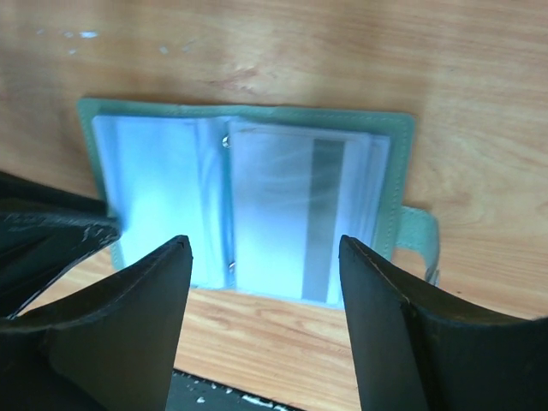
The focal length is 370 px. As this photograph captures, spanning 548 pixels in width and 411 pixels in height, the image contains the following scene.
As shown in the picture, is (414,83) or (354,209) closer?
(414,83)

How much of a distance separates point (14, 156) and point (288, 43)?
0.562ft

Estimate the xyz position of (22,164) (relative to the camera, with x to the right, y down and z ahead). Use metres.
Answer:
(-0.147, -0.024, 0.209)

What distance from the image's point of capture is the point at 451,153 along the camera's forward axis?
15.4 centimetres

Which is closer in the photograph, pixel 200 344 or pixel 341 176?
pixel 341 176

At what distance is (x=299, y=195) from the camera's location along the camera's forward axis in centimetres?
16.6

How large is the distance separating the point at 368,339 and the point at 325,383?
0.143m

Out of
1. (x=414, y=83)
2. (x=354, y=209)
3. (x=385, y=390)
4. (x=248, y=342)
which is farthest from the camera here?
(x=248, y=342)

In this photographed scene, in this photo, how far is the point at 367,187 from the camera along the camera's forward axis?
165mm

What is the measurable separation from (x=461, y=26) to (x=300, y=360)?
19.3 centimetres

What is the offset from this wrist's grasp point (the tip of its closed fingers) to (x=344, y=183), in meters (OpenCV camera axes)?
(0.041, -0.027, 0.014)

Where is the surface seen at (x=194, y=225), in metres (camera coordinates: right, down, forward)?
(-0.041, 0.010, 0.188)

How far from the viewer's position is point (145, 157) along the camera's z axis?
6.93 inches

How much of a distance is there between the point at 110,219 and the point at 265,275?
8.5 cm

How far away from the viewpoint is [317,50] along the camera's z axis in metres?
0.148

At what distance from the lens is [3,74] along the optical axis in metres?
0.186

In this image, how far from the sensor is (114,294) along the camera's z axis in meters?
0.087

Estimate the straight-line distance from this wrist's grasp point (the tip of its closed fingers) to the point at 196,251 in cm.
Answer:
5.5

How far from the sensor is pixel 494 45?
135mm

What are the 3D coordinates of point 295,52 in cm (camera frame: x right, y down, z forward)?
(0.9, -6.3, 15.1)

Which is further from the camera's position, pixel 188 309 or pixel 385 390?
pixel 188 309

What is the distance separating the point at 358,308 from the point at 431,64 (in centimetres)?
9.6

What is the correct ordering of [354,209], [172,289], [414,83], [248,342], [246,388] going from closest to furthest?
1. [172,289]
2. [414,83]
3. [354,209]
4. [248,342]
5. [246,388]

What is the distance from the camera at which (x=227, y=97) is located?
0.541ft

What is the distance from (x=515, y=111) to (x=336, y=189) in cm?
7.5

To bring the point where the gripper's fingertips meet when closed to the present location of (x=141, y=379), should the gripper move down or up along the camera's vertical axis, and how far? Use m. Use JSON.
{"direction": "down", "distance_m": 0.027}

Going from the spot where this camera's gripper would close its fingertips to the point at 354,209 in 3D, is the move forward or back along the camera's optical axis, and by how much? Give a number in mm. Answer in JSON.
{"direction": "forward", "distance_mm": 21}
